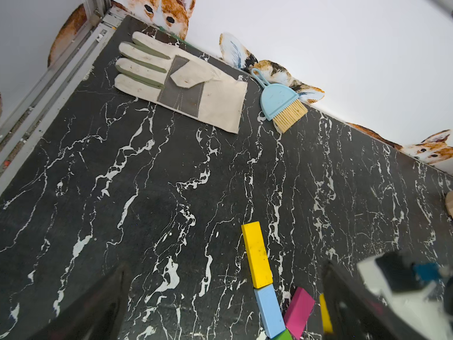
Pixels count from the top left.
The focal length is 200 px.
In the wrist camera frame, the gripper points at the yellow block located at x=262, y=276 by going down.
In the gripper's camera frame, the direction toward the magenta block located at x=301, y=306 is down.
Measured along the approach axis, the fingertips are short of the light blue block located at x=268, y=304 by 110 millimetres.
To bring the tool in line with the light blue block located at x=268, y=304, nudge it right.
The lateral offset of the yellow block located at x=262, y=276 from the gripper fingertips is 54 millimetres right.
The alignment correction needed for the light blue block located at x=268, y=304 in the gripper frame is 61 millimetres right and 227 millimetres down.
